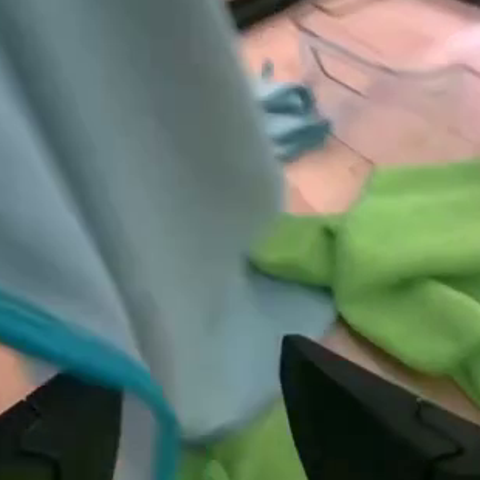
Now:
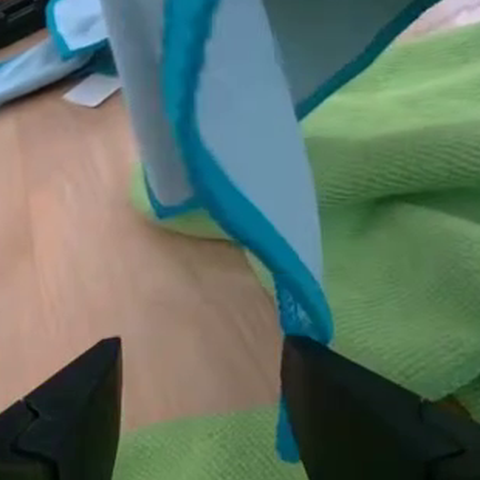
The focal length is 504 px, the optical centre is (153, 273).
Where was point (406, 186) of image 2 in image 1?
[424, 273]
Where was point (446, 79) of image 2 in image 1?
[435, 200]
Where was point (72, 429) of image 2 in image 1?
on the gripper
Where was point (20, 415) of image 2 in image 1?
on the gripper
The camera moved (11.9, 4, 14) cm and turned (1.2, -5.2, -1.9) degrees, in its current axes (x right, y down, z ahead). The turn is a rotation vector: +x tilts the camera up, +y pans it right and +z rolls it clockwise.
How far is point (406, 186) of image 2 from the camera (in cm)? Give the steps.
Match in image 1: (424, 273)
Lens distortion: small
Corrected for the turn = (424, 273) rotated by (-1.2, 5.2, 1.9) degrees = (486, 294)
Shift in y = 294 - 186 = 108 px
Pixels from centre = 294 - 273 = 21 px
Depth = (focal length * move down - pixels from centre * move ahead) / shift = (504 * 4 - 21 * 14) / 108 = (2016 - 294) / 108 = 1722 / 108 = 15.9 cm
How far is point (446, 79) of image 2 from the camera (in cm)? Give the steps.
Match in image 1: (435, 200)
Lens distortion: small
Corrected for the turn = (435, 200) rotated by (-1.2, 5.2, 1.9) degrees = (500, 218)
Shift in y = 218 - 79 = 139 px
Pixels from centre = 218 - 273 = -55 px
Depth = (focal length * move down - pixels from centre * move ahead) / shift = (504 * 4 - (-55) * 14) / 139 = (2016 - (-770)) / 139 = 2786 / 139 = 20.0 cm
